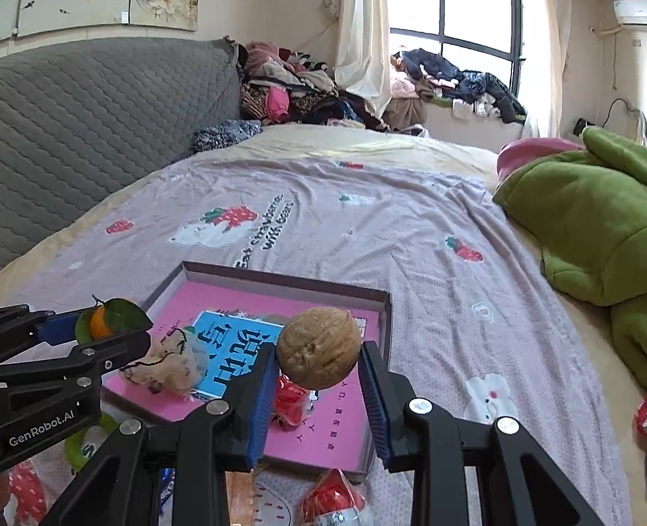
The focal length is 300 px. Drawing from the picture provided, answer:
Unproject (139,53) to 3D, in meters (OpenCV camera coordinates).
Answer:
(-0.707, -0.821, 0.765)

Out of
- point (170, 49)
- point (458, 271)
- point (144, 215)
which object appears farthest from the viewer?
point (170, 49)

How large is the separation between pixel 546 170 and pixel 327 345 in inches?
25.55

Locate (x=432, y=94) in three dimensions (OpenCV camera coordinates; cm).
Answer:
(94.8, -147.3, 215.8)

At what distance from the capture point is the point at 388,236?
1.669 feet

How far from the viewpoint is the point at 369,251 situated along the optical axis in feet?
1.549

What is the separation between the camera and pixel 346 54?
191.7cm

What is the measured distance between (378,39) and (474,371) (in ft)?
8.034

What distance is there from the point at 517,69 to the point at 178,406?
12.233 ft

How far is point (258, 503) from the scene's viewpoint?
0.570 ft

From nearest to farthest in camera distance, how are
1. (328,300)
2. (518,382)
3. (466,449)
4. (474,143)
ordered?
1. (466,449)
2. (518,382)
3. (328,300)
4. (474,143)

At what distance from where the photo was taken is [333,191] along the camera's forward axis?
26.00 inches

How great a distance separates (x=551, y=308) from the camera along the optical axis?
1.150ft

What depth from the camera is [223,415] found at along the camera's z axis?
0.068m

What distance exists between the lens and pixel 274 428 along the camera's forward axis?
239 millimetres

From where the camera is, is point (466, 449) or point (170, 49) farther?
point (170, 49)

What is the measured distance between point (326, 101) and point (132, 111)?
1199mm

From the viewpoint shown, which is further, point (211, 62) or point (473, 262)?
point (211, 62)

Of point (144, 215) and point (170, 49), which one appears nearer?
point (144, 215)

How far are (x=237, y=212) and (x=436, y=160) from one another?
0.799m

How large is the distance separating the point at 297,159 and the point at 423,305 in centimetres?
61.6

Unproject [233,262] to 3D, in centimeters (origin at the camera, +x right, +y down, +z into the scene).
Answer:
(-14.1, -0.2, 45.0)

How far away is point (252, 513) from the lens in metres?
0.153
